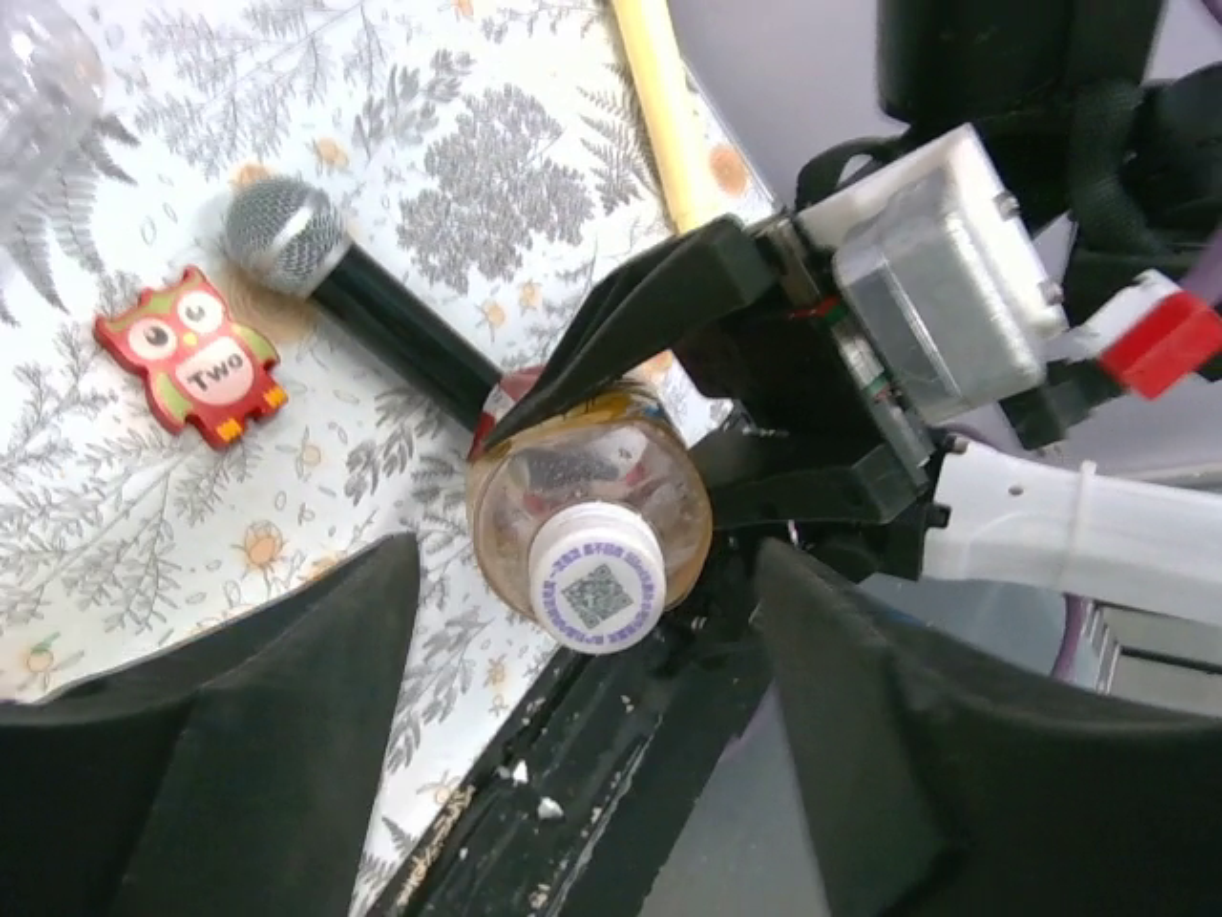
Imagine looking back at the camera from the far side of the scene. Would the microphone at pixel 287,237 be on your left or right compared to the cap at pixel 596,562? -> Right
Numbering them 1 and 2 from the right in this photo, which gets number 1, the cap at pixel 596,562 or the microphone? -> The cap
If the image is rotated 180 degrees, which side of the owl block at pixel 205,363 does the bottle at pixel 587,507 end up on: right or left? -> Left
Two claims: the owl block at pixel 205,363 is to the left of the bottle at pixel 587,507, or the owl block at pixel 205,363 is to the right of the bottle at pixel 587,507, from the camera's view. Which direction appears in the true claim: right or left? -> Left
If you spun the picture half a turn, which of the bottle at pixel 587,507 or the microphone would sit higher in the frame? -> The bottle
